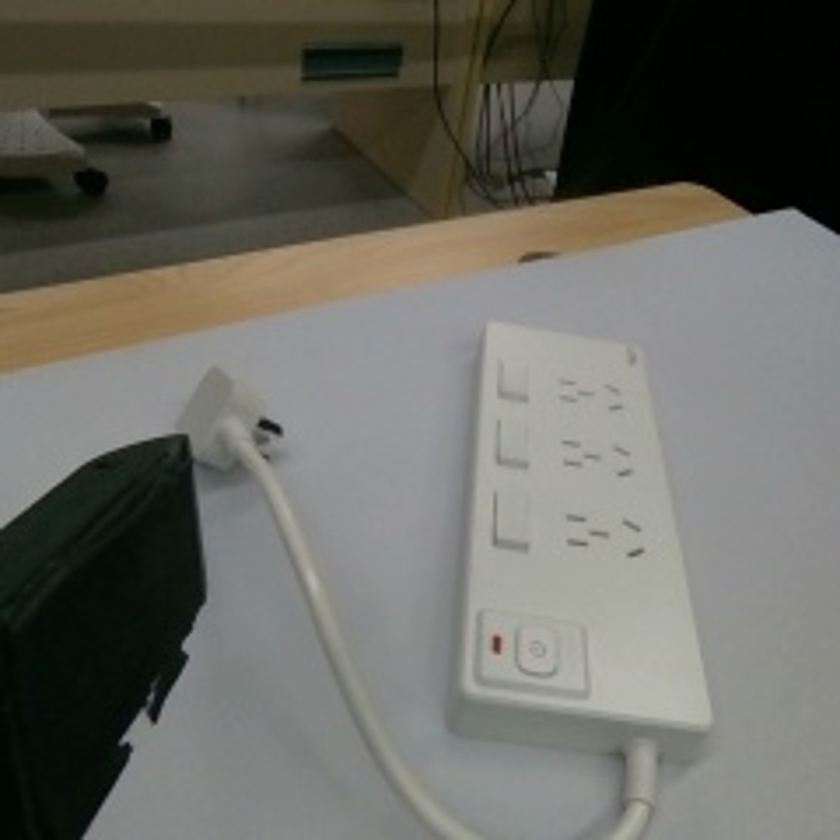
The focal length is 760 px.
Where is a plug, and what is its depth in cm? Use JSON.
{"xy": [229, 418], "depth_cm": 30.4}
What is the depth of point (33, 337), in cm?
40.3
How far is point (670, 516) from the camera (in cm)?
31.7
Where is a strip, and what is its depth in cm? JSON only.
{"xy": [579, 526], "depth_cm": 30.4}
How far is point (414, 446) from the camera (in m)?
0.358
